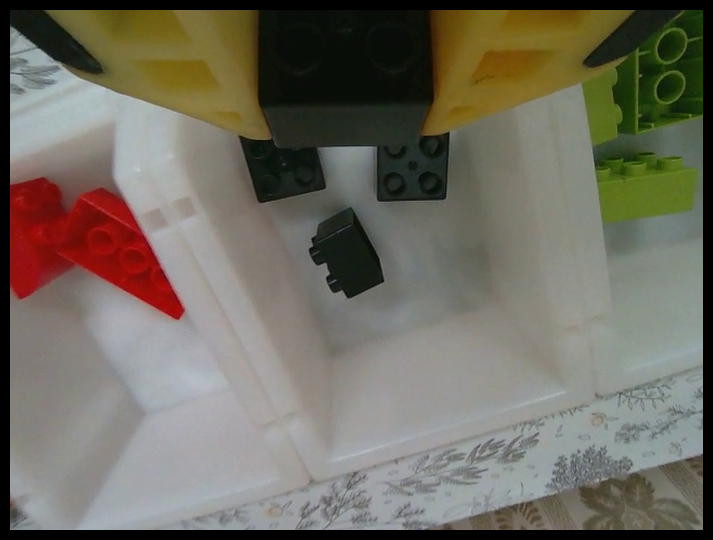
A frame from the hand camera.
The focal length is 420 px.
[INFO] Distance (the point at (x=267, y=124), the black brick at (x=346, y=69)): 1.9 cm.
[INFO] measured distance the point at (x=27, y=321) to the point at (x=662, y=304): 29.1 cm.
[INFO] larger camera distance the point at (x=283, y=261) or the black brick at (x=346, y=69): The point at (x=283, y=261).
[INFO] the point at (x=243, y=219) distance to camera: 16.9 cm.
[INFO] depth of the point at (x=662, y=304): 18.5 cm.
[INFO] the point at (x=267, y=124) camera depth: 8.2 cm.
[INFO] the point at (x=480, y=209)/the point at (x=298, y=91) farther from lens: The point at (x=480, y=209).
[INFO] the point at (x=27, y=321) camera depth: 19.7 cm.
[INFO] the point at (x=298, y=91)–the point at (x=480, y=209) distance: 15.2 cm.
